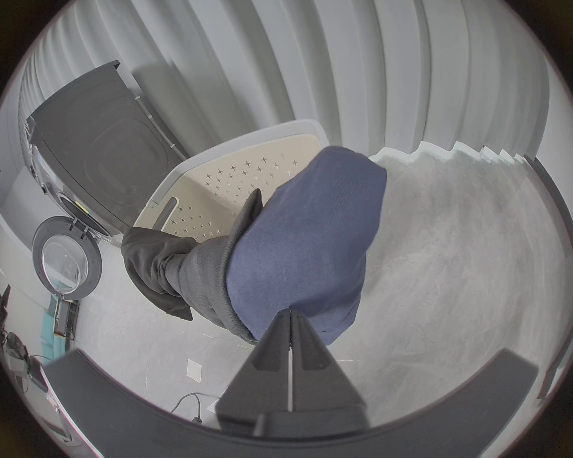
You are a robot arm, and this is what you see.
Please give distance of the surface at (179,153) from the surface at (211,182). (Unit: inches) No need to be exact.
15 inches
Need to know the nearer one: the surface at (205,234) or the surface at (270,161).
The surface at (270,161)
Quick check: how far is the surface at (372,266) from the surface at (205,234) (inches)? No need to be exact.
19 inches
